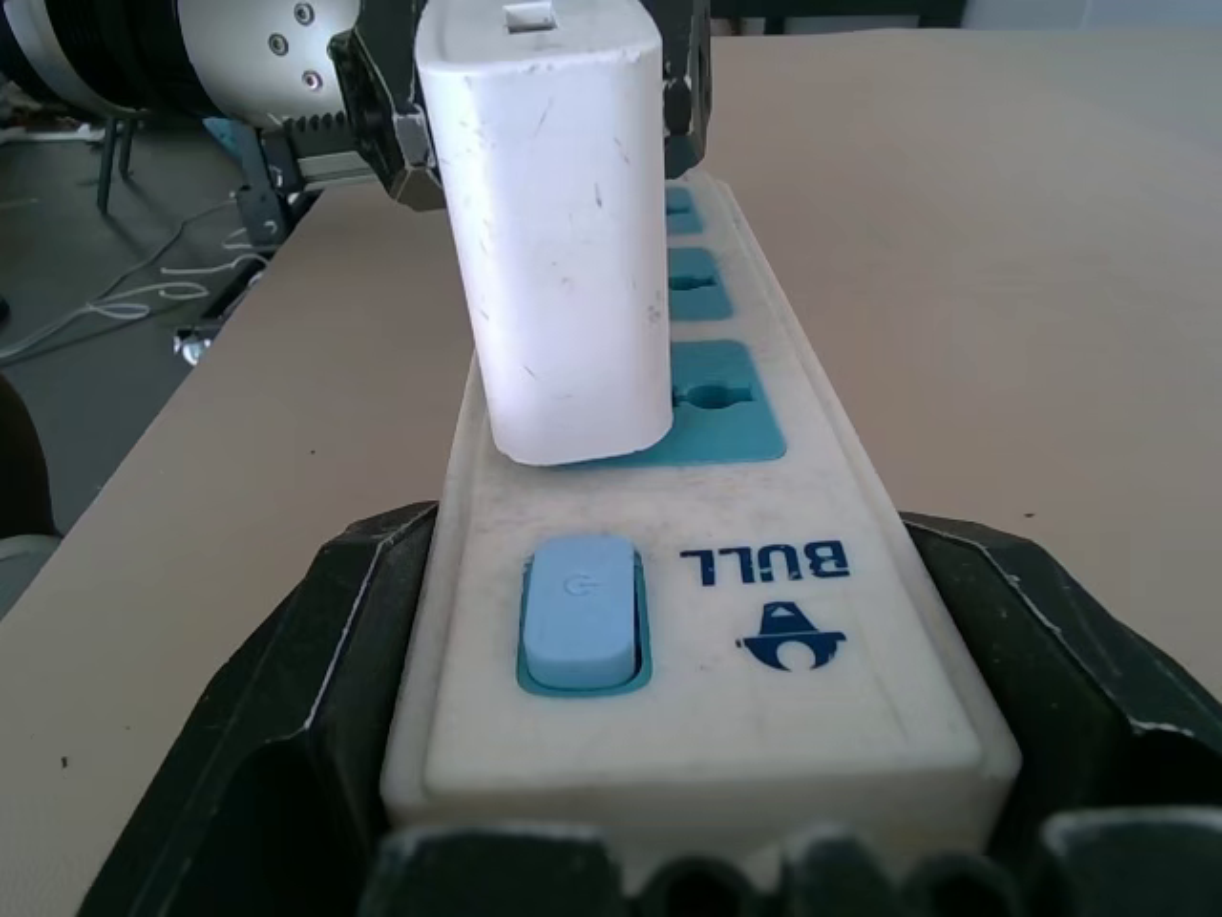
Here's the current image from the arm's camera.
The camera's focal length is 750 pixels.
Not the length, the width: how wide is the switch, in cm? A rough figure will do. 1 cm
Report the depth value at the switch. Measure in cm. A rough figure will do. 7 cm
